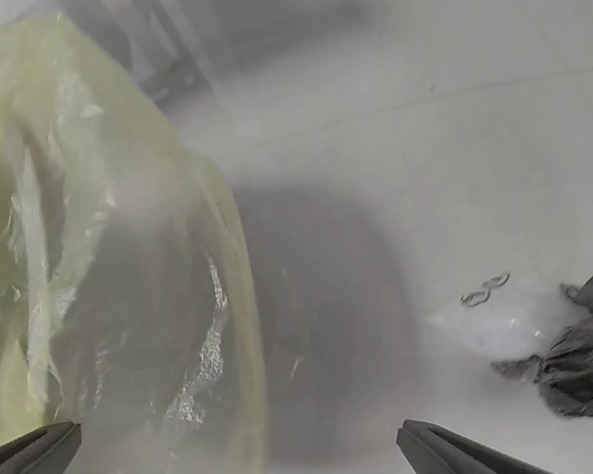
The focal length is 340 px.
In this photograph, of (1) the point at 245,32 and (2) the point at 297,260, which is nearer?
(2) the point at 297,260

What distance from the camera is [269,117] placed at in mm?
353

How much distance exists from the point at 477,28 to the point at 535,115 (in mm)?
127

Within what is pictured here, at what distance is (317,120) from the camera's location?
0.35 meters

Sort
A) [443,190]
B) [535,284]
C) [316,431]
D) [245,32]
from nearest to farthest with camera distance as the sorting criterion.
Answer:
[535,284] < [316,431] < [443,190] < [245,32]

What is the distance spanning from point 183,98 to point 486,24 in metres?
0.38

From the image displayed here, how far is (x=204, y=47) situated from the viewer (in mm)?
387

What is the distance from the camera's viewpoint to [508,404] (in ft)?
0.88

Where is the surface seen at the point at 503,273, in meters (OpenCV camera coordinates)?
(0.192, 0.031, 0.297)

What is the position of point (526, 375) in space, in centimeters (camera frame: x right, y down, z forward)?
(16.6, 9.3, 21.2)

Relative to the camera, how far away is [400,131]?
0.34 meters

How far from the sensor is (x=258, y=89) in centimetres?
36.3

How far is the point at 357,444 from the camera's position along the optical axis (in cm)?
27.2

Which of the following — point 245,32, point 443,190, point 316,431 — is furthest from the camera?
point 245,32

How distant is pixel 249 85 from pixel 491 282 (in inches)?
12.32

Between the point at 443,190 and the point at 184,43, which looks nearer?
the point at 443,190

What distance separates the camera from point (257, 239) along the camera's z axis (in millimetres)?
322

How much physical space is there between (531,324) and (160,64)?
1.478 ft

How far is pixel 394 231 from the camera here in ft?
1.03

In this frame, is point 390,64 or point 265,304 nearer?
point 265,304

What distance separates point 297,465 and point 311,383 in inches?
3.06

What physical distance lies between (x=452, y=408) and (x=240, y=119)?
0.35 metres

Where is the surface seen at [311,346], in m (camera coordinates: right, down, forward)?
(0.015, 0.096, 0.296)
